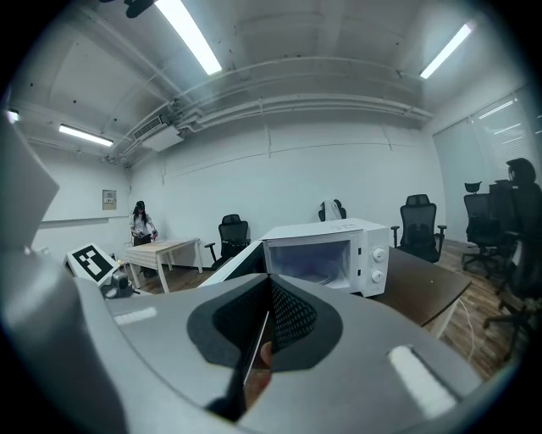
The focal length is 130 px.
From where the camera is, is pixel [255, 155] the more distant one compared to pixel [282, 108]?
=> yes
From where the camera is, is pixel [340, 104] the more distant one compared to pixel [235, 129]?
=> no
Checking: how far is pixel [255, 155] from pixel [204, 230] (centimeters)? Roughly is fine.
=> 175
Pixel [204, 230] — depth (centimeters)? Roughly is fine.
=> 239
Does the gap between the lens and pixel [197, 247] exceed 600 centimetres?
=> no
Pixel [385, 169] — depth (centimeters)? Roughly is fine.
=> 190
